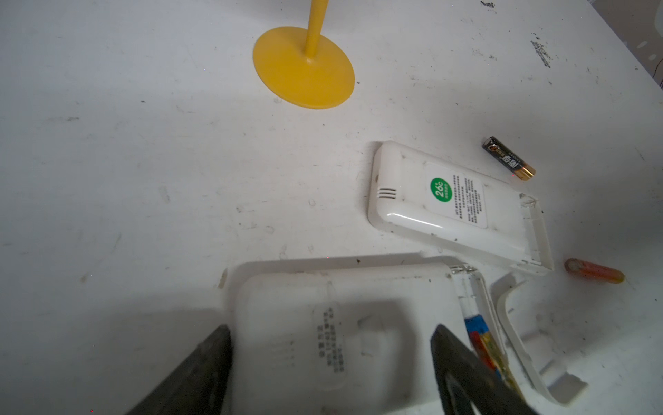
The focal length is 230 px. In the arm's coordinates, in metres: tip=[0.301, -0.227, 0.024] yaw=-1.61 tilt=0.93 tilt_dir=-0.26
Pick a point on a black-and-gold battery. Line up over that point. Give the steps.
Black-and-gold battery: at (512, 162)
Going straight down, the gripper lands at: (326, 336)
Gap right in the picture ≈ 0.157 m
Gap up in the picture ≈ 0.111 m
Picture right, in the arm's axes = (cos(yaw), sin(yaw)) = (cos(-1.61), sin(-1.61)) = (-0.039, -0.999)
Picture up, in the arm's axes = (-sin(yaw), cos(yaw)) = (0.999, -0.039)
Move = gap right × picture right + gap up × picture up = 0.157 × (-0.039, -0.999) + 0.111 × (0.999, -0.039) = (0.105, -0.161) m
Target = tip + move = (0.301, -0.227) + (0.105, -0.161) = (0.406, -0.388) m
Length of the move = √(0.105² + (-0.161)²) = 0.192 m
Already lined up (within 0.02 m)? 0.192 ≥ 0.02, so no
